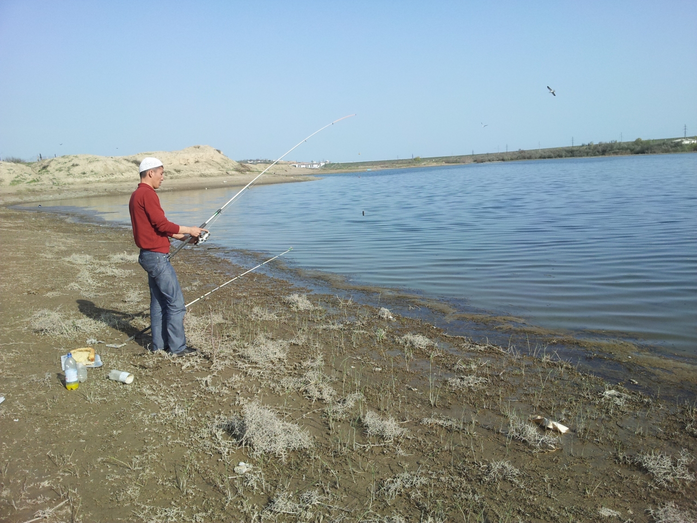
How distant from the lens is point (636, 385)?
520 cm

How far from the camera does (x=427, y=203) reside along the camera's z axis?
27.6 meters

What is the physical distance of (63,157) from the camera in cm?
4572

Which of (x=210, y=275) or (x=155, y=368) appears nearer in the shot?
(x=155, y=368)

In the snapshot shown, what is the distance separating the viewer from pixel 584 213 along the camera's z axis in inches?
754

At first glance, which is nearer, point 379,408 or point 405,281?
point 379,408

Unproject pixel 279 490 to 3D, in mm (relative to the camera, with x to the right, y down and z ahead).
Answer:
(-474, 1572, 3422)

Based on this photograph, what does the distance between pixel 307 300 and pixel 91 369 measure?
3.65m

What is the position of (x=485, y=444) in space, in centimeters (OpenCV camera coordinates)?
(112, 149, 405)

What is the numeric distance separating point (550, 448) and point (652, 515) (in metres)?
0.84

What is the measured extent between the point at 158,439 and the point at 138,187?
2.86 metres

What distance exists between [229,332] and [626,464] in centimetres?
470

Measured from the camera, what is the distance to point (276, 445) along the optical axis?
151 inches

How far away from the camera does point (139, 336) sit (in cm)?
639

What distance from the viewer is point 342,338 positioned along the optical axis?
6.55 m

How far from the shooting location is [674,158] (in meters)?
61.0

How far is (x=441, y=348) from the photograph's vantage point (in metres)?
6.24

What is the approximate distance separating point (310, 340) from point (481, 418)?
2.61 metres

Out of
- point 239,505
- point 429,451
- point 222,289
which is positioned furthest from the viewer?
point 222,289

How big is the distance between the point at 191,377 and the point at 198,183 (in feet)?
139

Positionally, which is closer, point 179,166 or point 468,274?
point 468,274

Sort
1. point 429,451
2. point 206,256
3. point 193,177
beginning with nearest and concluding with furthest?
point 429,451 → point 206,256 → point 193,177

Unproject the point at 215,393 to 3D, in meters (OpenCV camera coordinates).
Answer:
(-1.28, 1.27, 4.81)
